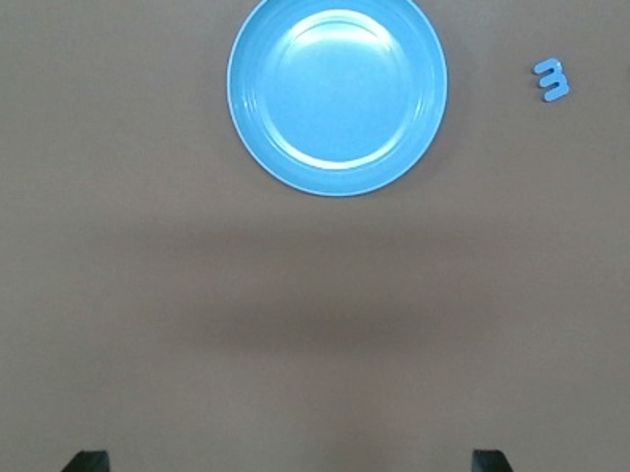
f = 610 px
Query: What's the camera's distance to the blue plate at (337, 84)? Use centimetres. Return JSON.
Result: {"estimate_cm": 56.4}
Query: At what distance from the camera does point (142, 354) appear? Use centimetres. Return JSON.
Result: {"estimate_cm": 64.3}
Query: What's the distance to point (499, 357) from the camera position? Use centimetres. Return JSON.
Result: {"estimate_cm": 63.6}
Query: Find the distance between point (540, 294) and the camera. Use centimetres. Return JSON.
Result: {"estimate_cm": 61.8}
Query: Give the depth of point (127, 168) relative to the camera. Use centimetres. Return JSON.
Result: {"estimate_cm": 59.4}
